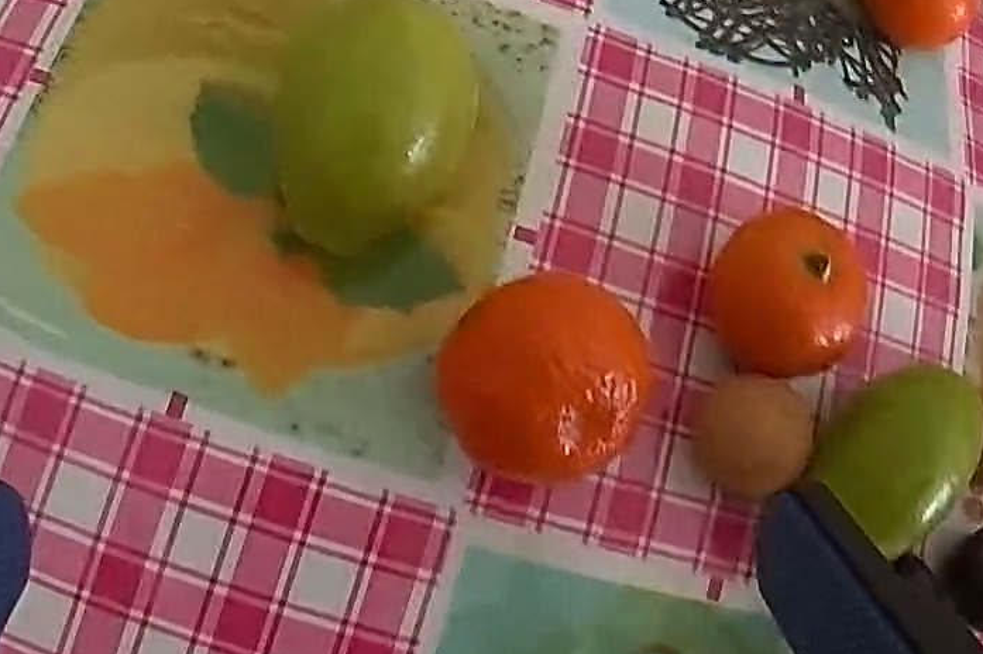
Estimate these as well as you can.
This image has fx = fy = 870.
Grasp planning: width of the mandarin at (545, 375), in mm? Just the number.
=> 40
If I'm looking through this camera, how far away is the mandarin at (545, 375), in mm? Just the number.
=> 145
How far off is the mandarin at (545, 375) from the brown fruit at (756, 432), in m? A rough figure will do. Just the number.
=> 0.05
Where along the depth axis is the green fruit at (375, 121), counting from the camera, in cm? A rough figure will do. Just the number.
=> 16
